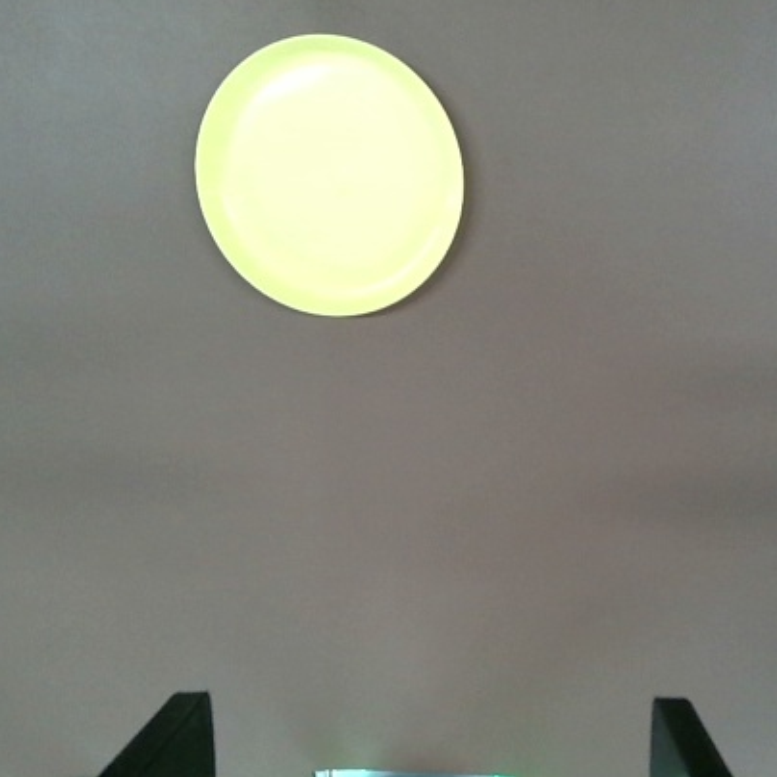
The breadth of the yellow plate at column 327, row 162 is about 185mm.
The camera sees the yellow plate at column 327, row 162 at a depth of 523mm.
